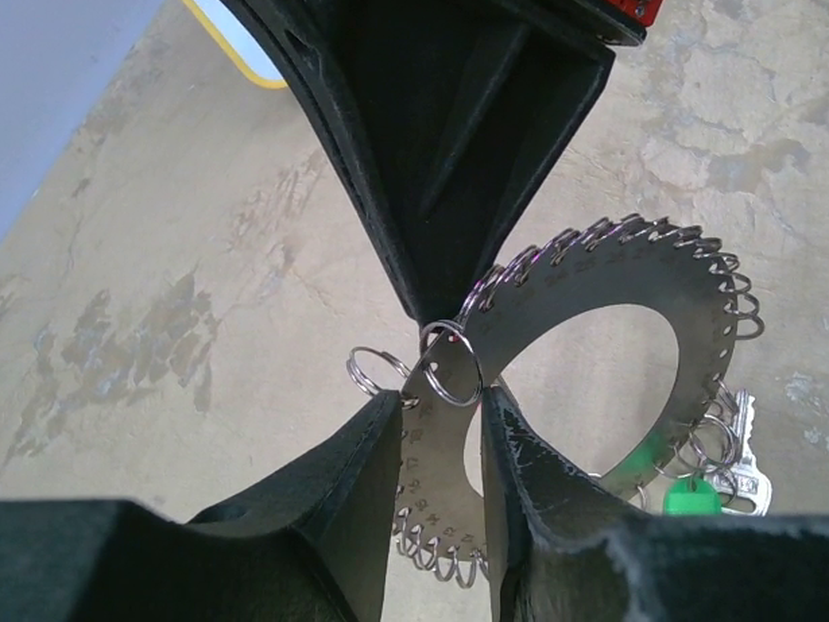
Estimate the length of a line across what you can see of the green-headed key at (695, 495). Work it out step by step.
Actual size ≈ 2.0 cm
Endpoints: (665, 495), (719, 495)
Size in pixels = 719 - 665 = 54 px
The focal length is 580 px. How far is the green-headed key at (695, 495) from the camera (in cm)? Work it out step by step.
Distance from the camera = focal length × actual size / size in pixels = 580 × 2.0 / 54 = 21.5 cm
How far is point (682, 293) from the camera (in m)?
0.18
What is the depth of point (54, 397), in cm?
40.1
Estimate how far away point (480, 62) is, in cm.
12.2
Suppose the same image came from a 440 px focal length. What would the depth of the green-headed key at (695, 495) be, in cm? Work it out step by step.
Distance from the camera = focal length × actual size / size in pixels = 440 × 2.0 / 54 = 16.3 cm
